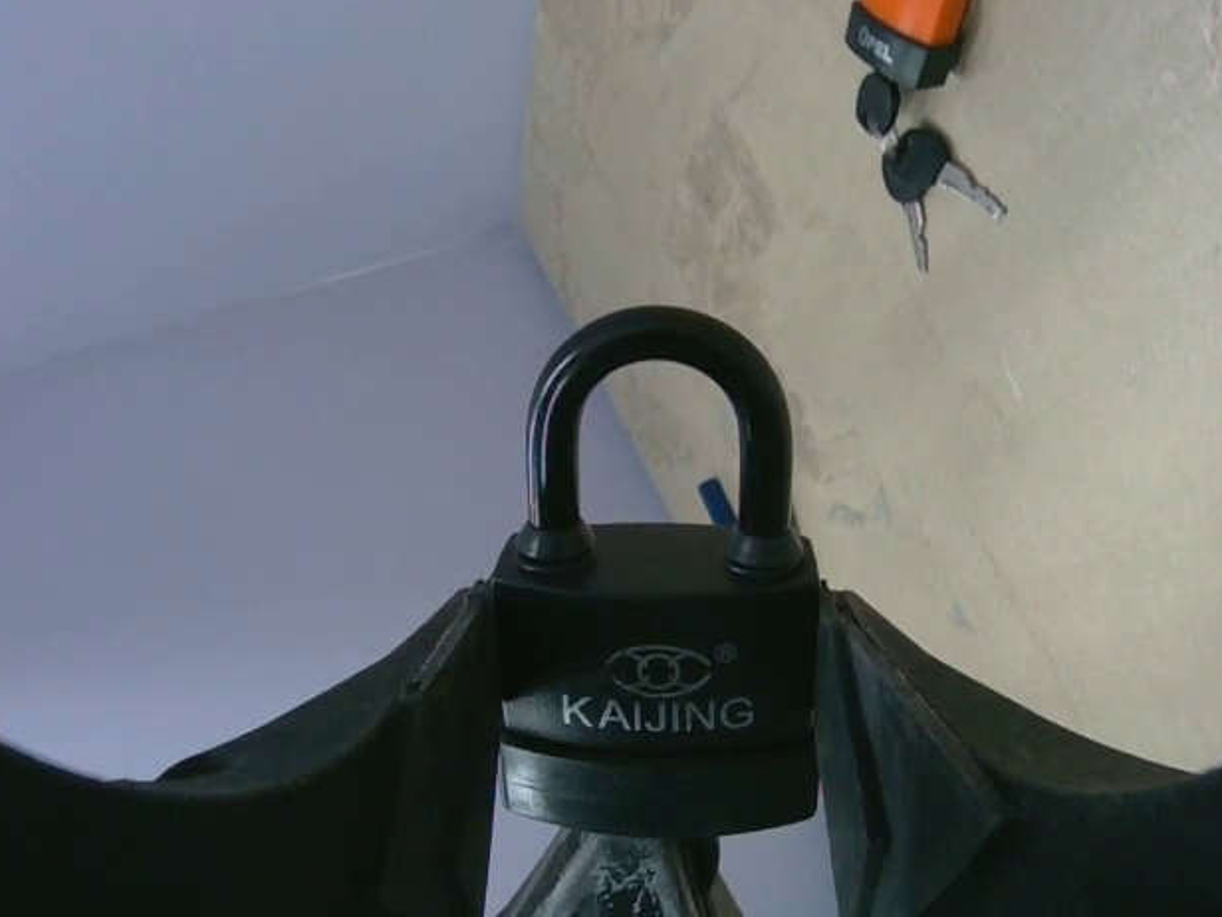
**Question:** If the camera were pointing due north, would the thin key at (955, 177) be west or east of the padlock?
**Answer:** East.

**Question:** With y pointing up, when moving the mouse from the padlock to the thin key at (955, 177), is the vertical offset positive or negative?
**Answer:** Positive.

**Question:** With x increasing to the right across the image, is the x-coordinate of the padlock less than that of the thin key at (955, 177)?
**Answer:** Yes.

